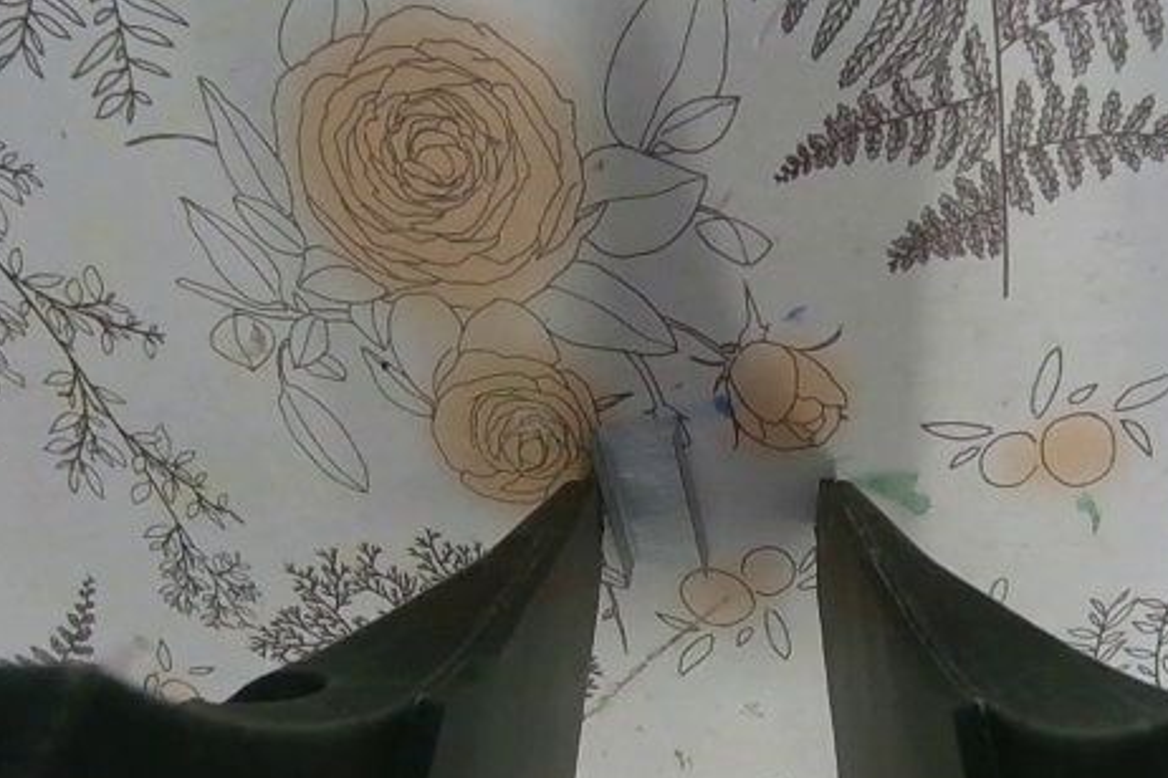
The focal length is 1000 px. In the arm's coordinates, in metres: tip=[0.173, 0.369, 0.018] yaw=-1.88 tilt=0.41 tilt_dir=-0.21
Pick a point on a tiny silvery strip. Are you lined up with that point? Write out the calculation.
Tiny silvery strip: at (650, 506)
Where the gripper would land: (708, 490)
Error right in the picture: about -0.009 m
Error up in the picture: about -0.003 m
Picture right, in the arm's axes = (cos(yaw), sin(yaw)) = (cos(-1.88), sin(-1.88)) = (-0.304, -0.953)
Picture up, in the arm's axes = (-sin(yaw), cos(yaw)) = (0.953, -0.304)
Move = error right * picture right + error up * picture up = -0.009 * (-0.304, -0.953) + (-0.003) * (0.953, -0.304) = (0.000, 0.009) m
Goal = tip + move = (0.173, 0.369) + (0.000, 0.009) = (0.173, 0.378) m
Distance to move = sqrt(0.000^2 + 0.009^2) = 0.009 m
Lined up (within 0.02 m)? 0.009 < 0.02, so yes
